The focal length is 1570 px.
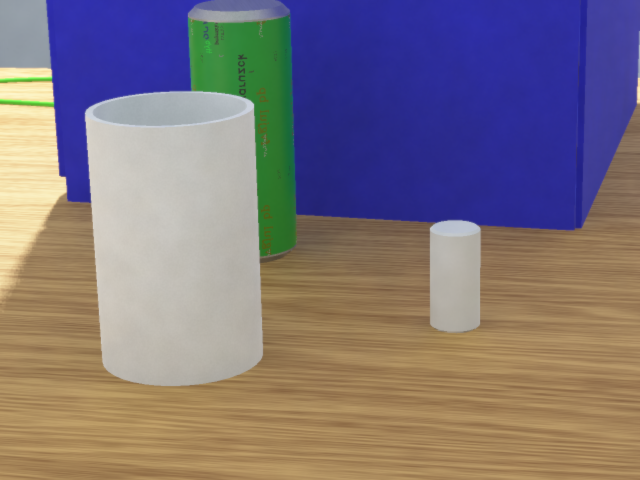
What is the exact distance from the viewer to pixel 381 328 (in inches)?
28.77

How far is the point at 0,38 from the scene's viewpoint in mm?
4505

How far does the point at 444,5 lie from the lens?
2.809 feet

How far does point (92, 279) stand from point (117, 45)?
0.172 m

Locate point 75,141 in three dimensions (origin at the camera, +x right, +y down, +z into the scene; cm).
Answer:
(-14.7, -5.9, 94.3)

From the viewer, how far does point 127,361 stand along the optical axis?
67.3 centimetres

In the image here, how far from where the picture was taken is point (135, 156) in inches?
25.26

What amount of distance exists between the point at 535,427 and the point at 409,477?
0.220ft

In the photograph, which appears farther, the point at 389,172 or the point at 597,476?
the point at 389,172

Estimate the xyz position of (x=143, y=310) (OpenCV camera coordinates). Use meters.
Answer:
(-0.075, 0.030, 0.662)

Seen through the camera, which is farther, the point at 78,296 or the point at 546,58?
the point at 546,58

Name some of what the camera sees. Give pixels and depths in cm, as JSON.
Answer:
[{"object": "mug", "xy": [176, 236], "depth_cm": 65.0}]

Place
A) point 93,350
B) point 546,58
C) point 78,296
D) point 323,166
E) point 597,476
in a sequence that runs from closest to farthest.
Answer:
1. point 597,476
2. point 93,350
3. point 78,296
4. point 546,58
5. point 323,166

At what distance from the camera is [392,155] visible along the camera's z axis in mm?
890

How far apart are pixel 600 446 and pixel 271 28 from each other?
0.982ft

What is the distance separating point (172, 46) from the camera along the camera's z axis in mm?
908

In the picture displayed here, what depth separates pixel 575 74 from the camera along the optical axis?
0.847 m

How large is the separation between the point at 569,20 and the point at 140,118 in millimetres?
263
